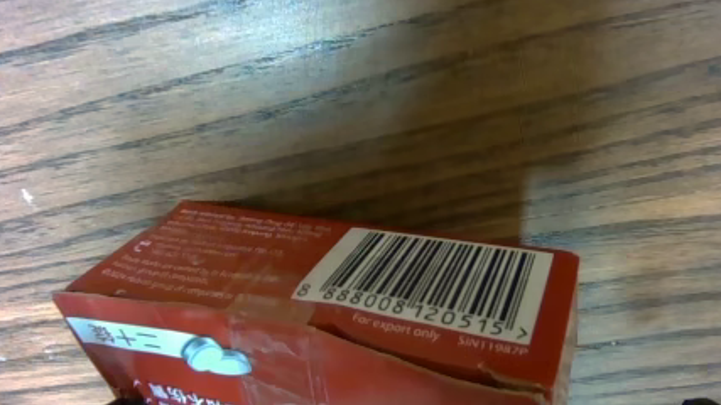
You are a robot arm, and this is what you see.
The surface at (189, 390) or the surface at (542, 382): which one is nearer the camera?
the surface at (542, 382)
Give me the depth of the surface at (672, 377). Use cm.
11.0 centimeters
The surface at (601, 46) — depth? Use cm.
8.3 centimeters
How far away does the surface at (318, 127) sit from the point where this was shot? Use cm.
9.4 centimeters
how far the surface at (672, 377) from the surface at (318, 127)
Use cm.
9.0 centimeters
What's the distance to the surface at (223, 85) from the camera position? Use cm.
9.3 centimeters
